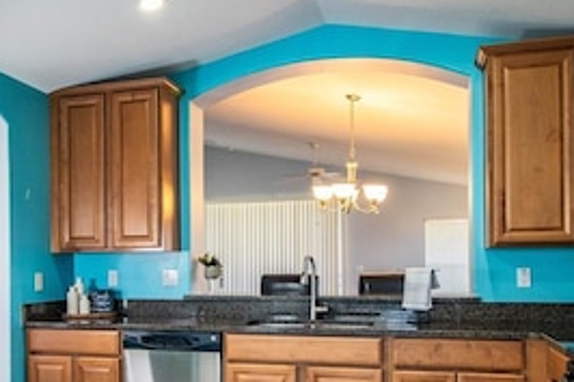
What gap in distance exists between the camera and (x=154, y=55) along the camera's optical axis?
160 inches

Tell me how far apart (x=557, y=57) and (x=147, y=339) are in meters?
2.62

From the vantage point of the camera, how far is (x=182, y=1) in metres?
3.41

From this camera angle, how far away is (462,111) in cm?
598

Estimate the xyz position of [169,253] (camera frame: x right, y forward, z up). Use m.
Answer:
(-0.79, 4.28, -0.42)

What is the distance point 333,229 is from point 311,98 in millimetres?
3747

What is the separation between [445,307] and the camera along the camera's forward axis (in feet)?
12.4

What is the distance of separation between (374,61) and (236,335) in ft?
5.97

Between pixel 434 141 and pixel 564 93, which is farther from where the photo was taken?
pixel 434 141

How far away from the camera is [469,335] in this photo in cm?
334

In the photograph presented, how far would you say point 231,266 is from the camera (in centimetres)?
934

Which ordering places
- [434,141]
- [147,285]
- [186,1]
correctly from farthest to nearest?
[434,141] → [147,285] → [186,1]

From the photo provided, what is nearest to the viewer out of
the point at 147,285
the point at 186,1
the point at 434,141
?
the point at 186,1

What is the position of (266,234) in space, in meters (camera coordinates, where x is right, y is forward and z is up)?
(-0.33, 9.34, -0.64)

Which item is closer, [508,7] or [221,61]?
[508,7]

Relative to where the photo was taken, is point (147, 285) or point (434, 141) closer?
point (147, 285)

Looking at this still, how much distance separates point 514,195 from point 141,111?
2.22m

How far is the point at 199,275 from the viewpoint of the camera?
4328 millimetres

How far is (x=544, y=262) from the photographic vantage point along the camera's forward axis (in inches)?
148

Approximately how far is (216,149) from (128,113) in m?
5.56

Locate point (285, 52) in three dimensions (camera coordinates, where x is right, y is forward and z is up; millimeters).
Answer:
(-31, 4238, 835)

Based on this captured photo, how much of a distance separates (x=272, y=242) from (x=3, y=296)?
5.77m

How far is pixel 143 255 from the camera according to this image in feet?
14.2
